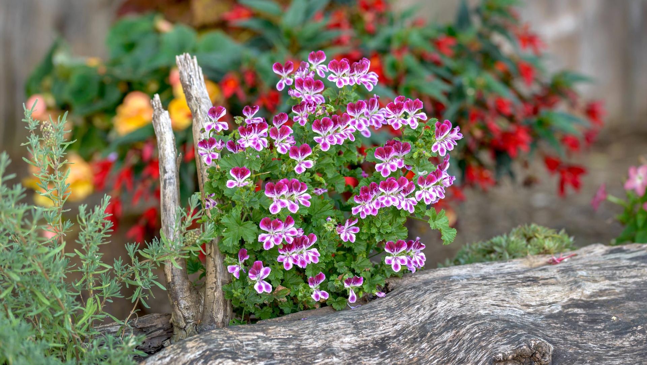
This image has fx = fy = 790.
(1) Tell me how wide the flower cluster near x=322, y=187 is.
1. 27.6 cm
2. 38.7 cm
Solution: 1.
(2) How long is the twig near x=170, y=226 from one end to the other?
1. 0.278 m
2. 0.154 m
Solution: 1.
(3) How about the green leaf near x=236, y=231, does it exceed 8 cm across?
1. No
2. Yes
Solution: 1.
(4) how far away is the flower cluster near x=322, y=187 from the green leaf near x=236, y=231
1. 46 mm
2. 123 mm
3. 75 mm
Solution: 2.
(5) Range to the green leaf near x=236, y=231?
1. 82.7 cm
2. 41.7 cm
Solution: 1.
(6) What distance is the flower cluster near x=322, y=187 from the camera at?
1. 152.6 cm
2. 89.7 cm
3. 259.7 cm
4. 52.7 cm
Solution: 2.
